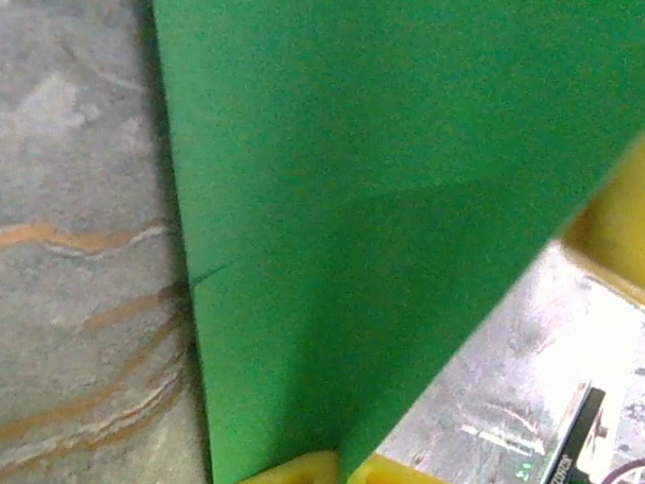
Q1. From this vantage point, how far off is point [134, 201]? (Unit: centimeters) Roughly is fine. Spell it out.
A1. Six centimetres

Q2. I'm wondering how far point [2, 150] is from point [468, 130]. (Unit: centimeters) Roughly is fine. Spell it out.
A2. Five centimetres

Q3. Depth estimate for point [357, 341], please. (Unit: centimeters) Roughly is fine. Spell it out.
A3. Eight centimetres

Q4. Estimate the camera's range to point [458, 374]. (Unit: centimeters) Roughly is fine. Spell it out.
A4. Fifteen centimetres

